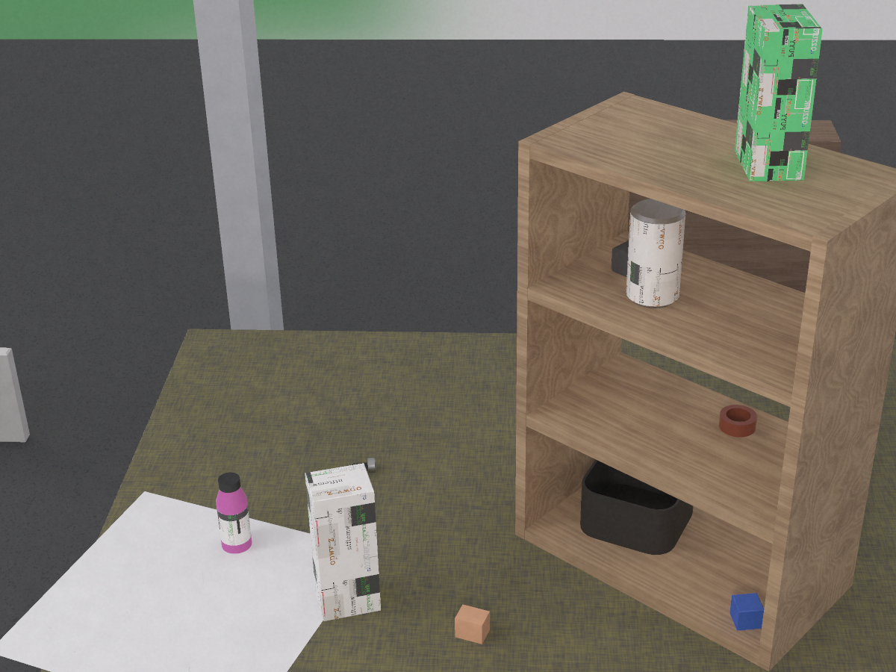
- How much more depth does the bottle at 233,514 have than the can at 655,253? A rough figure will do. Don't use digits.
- Twenty-five centimetres
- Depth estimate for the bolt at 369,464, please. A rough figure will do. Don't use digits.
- Two hundred nine centimetres
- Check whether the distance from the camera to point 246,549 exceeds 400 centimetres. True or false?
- False
